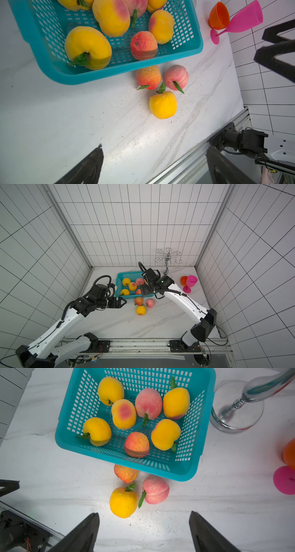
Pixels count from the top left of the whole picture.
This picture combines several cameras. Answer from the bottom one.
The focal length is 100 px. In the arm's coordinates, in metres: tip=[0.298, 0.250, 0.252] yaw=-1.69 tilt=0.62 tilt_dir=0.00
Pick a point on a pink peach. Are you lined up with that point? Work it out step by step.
Pink peach: at (155, 490)
Spot straight below the gripper: (150, 492)
Gap right in the picture ≈ 0.014 m
Gap up in the picture ≈ 0.005 m
Picture right, in the arm's axes = (cos(yaw), sin(yaw)) = (cos(-1.69), sin(-1.69)) = (-0.119, -0.993)
Picture up, in the arm's axes = (-sin(yaw), cos(yaw)) = (0.993, -0.119)
Move = gap right · picture right + gap up · picture up = 0.014 · (-0.119, -0.993) + 0.005 · (0.993, -0.119) = (0.003, -0.014) m
Goal = tip + move = (0.298, 0.250) + (0.003, -0.014) = (0.301, 0.236) m
Distance to move = √(0.003² + (-0.014)²) = 0.014 m
Lined up (within 0.02 m)? 0.014 < 0.02, so yes
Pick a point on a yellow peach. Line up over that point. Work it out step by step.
Yellow peach: at (123, 502)
Spot straight below the gripper: (150, 492)
Gap right in the picture ≈ -0.068 m
Gap up in the picture ≈ -0.026 m
Picture right, in the arm's axes = (cos(yaw), sin(yaw)) = (cos(-1.69), sin(-1.69)) = (-0.119, -0.993)
Picture up, in the arm's axes = (-sin(yaw), cos(yaw)) = (0.993, -0.119)
Move = gap right · picture right + gap up · picture up = -0.068 · (-0.119, -0.993) + (-0.026) · (0.993, -0.119) = (-0.018, 0.071) m
Goal = tip + move = (0.298, 0.250) + (-0.018, 0.071) = (0.280, 0.321) m
Distance to move = √((-0.018)² + 0.071²) = 0.073 m
Already lined up (within 0.02 m)? 0.073 ≥ 0.02, so no
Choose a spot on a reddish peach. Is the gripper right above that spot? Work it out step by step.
Reddish peach: at (126, 473)
Spot straight below the gripper: (150, 492)
Gap right in the picture ≈ -0.064 m
Gap up in the picture ≈ 0.044 m
Picture right, in the arm's axes = (cos(yaw), sin(yaw)) = (cos(-1.69), sin(-1.69)) = (-0.119, -0.993)
Picture up, in the arm's axes = (-sin(yaw), cos(yaw)) = (0.993, -0.119)
Move = gap right · picture right + gap up · picture up = -0.064 · (-0.119, -0.993) + 0.044 · (0.993, -0.119) = (0.051, 0.058) m
Goal = tip + move = (0.298, 0.250) + (0.051, 0.058) = (0.349, 0.308) m
Distance to move = √(0.051² + 0.058²) = 0.077 m
Lined up (within 0.02 m)? 0.077 ≥ 0.02, so no
